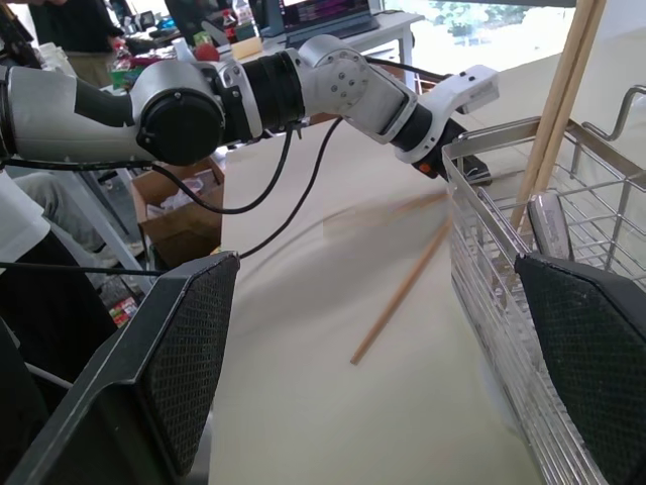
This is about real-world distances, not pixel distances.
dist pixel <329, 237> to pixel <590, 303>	40.2 centimeters.
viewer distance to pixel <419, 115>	39.9 centimeters.
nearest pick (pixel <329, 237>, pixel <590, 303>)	Pixel <590, 303>.
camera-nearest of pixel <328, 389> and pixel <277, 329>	Pixel <328, 389>.
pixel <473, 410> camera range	27.8 centimeters.
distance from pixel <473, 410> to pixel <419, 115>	27.4 centimeters.
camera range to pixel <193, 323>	7.2 centimeters.
